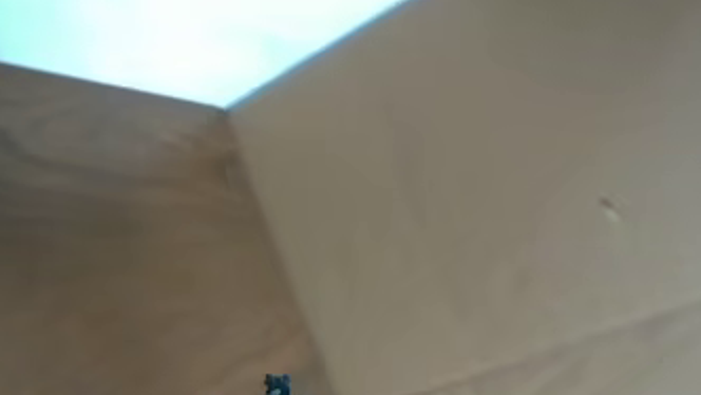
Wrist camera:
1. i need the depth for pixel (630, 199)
~72.5 centimetres
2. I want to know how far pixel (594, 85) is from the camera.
~73.6 centimetres
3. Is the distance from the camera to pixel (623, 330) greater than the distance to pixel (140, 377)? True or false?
true
